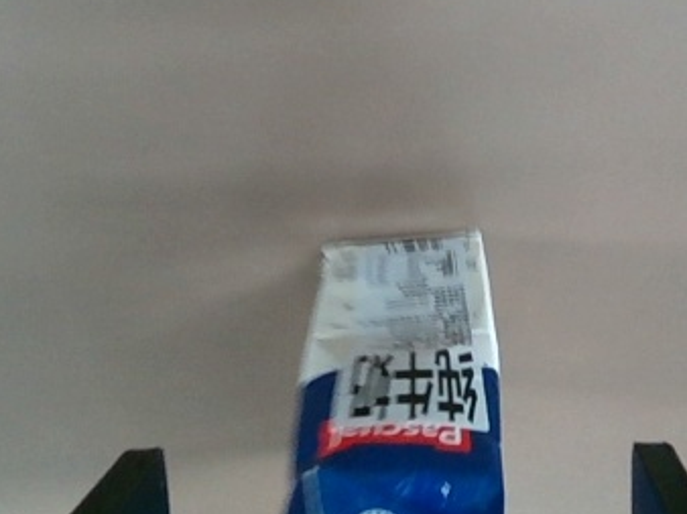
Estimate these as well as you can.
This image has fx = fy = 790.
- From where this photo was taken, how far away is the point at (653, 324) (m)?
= 0.388
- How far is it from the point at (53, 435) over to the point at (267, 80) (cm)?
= 22.3
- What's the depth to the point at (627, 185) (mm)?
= 355
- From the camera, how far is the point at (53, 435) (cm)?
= 43.7
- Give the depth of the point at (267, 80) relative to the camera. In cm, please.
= 34.4
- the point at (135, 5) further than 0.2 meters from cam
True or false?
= true
